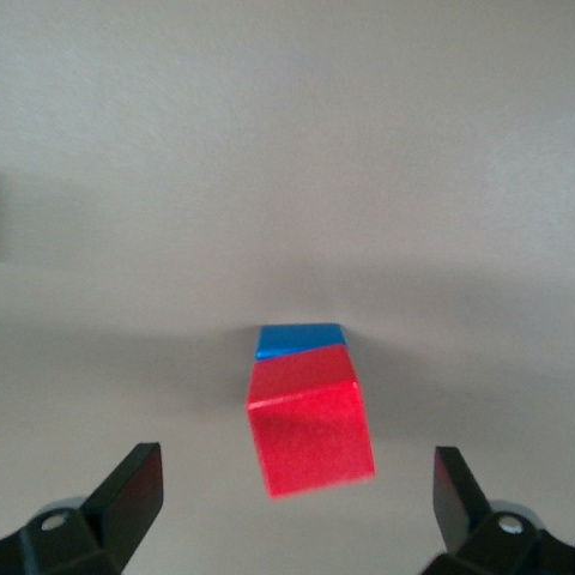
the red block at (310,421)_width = 4.8 cm.
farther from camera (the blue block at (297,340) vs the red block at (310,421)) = The blue block.
